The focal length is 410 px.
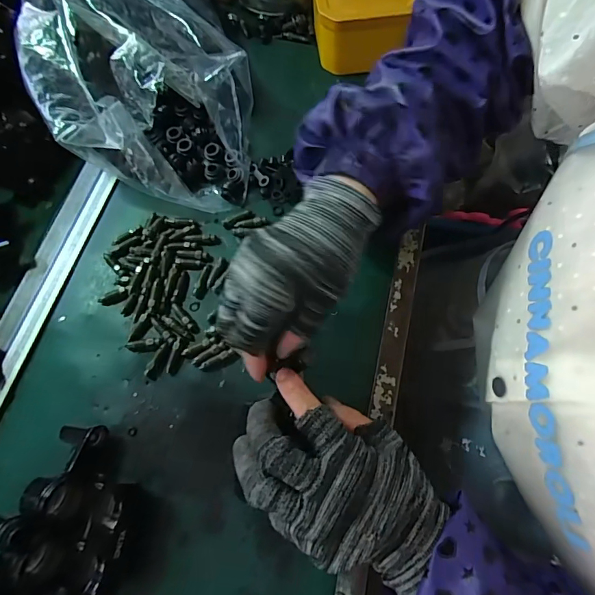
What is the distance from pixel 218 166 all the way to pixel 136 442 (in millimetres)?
242

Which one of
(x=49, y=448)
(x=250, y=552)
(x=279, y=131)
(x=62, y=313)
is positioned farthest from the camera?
(x=279, y=131)

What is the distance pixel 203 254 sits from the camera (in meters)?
0.362

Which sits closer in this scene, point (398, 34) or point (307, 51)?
point (398, 34)

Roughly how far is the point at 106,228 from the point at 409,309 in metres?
0.278

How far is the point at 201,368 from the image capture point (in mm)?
332

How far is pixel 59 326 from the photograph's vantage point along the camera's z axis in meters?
0.354

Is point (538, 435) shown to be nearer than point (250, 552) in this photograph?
Yes

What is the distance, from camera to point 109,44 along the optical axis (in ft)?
1.250

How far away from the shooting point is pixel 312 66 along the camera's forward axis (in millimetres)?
434

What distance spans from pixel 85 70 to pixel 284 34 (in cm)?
20.8

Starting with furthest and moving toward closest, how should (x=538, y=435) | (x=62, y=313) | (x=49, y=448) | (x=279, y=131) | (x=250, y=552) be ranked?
(x=279, y=131) > (x=62, y=313) > (x=49, y=448) > (x=250, y=552) > (x=538, y=435)

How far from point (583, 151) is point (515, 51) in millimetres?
75

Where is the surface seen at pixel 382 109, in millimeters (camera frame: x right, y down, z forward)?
(50, -109, 232)

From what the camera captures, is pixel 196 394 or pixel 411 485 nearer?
pixel 411 485

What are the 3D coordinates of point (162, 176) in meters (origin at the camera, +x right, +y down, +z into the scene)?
(-0.113, -0.103, 0.355)

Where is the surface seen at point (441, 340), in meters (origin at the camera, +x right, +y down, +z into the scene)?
(0.130, 0.039, 0.368)

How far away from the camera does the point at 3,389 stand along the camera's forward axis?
1.113 feet

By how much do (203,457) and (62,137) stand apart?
10.82 inches

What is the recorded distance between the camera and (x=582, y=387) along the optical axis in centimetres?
19.7

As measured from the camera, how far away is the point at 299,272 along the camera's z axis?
0.228 meters

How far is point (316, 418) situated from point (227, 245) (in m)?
0.188

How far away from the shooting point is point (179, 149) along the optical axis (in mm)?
390
